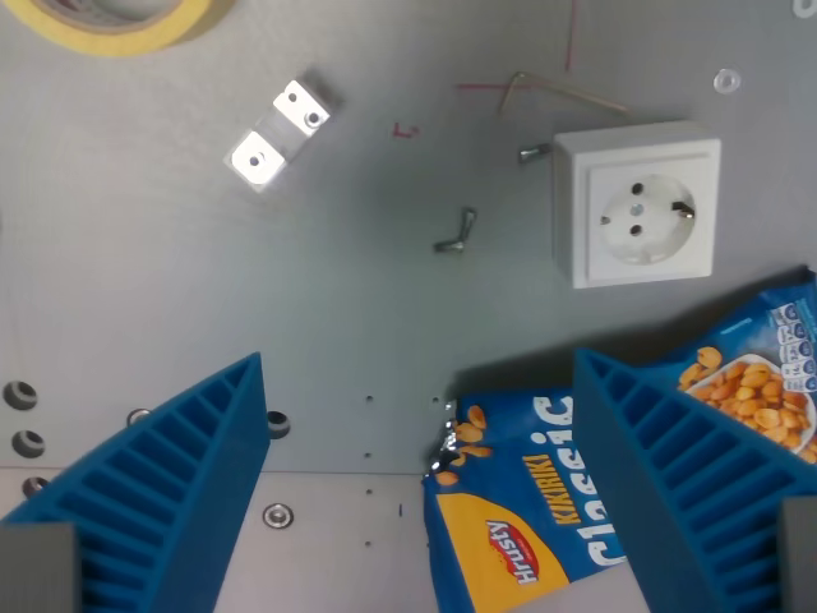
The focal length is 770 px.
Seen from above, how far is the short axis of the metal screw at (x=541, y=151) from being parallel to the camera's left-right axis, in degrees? 74
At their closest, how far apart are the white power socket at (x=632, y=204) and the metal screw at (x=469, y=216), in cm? 3.8
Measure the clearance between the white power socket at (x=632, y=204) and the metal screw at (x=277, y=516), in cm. 21.2
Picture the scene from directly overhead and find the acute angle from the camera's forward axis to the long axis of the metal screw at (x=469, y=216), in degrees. 35
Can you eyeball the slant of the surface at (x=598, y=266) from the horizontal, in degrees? 1
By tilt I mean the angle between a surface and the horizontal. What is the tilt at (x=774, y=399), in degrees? 12
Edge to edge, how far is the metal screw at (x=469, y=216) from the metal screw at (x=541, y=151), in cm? 3.2
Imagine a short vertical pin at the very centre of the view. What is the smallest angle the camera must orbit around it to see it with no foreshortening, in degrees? 68
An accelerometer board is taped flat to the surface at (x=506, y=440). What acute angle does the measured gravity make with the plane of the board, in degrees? 79
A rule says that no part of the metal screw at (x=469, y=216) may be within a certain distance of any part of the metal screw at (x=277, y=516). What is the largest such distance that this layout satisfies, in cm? 17.7
